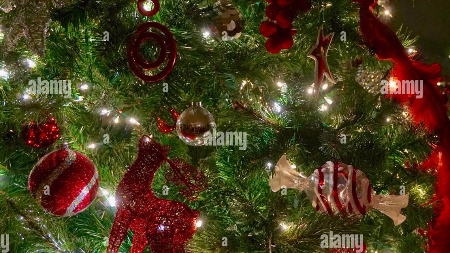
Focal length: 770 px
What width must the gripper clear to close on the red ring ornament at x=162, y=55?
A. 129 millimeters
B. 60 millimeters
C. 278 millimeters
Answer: B. 60 millimeters
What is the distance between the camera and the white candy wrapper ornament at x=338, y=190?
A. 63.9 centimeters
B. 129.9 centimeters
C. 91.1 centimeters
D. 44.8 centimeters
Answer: C. 91.1 centimeters
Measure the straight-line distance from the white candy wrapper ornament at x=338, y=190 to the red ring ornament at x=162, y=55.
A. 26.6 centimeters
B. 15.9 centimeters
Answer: A. 26.6 centimeters
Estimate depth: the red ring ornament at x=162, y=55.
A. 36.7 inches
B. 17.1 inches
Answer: A. 36.7 inches
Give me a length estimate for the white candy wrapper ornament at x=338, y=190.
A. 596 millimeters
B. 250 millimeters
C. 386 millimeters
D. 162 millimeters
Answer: D. 162 millimeters
